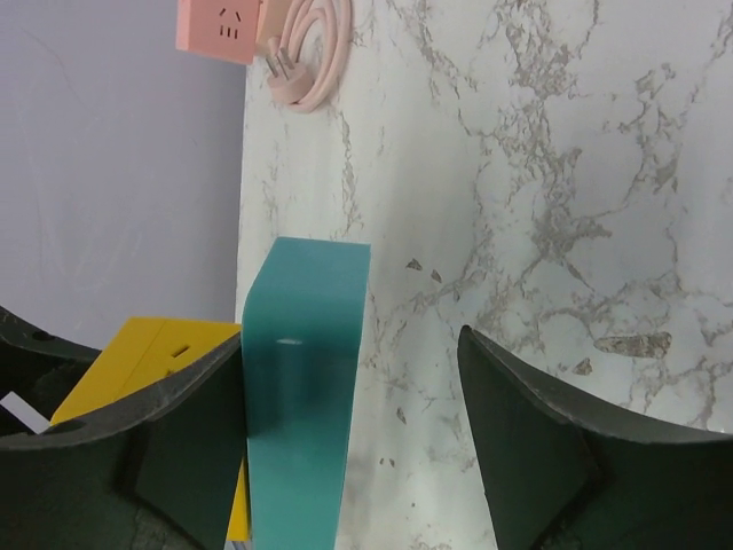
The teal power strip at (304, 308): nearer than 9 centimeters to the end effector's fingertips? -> Yes
